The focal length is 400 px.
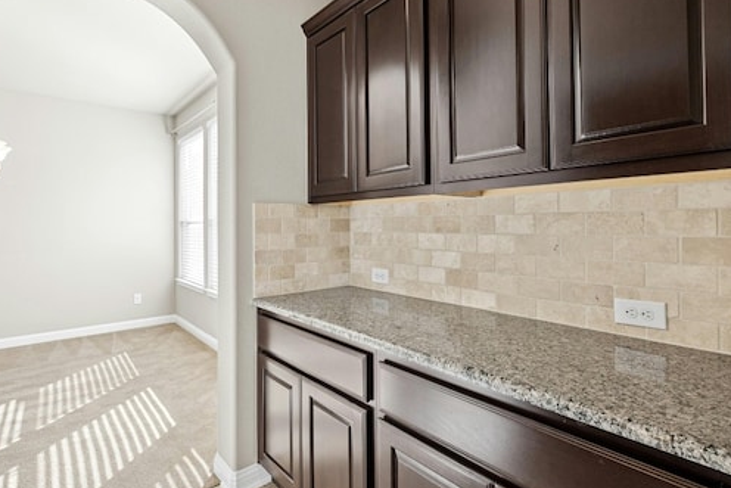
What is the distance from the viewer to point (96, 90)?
161 inches

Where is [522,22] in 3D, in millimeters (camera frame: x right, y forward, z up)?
(489, 1301, 701)

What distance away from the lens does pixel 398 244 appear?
2.18 metres

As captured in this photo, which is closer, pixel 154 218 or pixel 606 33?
pixel 606 33

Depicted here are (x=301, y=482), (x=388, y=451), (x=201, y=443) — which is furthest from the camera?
(x=201, y=443)

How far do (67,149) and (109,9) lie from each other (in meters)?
2.53

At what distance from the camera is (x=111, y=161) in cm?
467

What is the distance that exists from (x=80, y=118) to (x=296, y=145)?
3.91 m

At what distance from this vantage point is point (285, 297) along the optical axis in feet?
6.71

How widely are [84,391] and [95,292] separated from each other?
1.91m

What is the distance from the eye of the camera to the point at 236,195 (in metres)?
1.93

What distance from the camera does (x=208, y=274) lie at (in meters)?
4.35

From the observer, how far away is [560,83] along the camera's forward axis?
4.05 feet

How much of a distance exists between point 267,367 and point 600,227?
1.52m

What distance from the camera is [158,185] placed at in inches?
199

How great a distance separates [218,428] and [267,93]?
70.3 inches

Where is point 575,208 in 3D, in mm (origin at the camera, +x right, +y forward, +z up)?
(745, 1539, 132)

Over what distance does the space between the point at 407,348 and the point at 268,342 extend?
0.92 metres

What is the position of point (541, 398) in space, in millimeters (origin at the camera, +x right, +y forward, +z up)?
(381, 959, -339)

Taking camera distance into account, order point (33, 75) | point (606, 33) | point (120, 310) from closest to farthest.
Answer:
point (606, 33)
point (33, 75)
point (120, 310)

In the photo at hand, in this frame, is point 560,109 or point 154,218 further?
point 154,218

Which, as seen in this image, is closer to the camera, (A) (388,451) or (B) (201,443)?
(A) (388,451)

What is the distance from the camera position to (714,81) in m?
0.99
